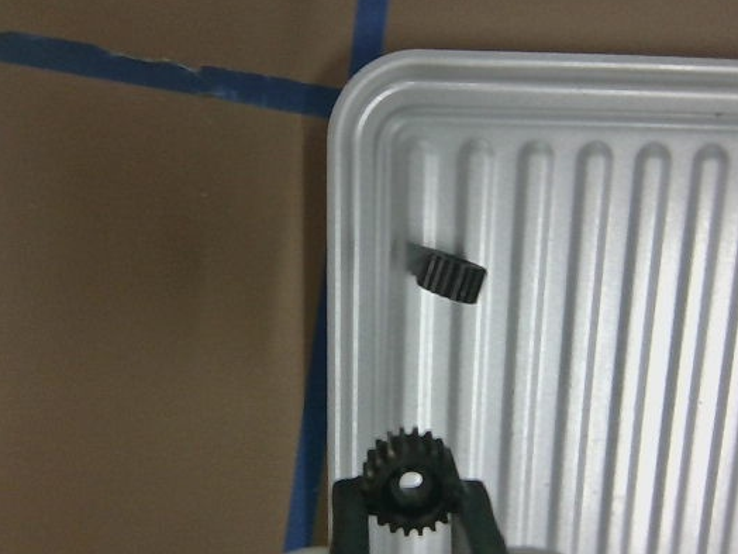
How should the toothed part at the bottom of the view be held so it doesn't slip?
Grip it firmly from both sides
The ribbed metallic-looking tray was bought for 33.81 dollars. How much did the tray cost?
33.81 dollars
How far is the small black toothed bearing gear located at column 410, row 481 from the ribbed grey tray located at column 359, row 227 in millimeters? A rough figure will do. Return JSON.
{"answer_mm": 95}
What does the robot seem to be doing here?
Picking or placing small gears
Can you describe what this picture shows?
A gripper holds a small black gear over a ribbed silver-grey tray with another dark ridged piece in it, beside a brown surface marked with blue tape.
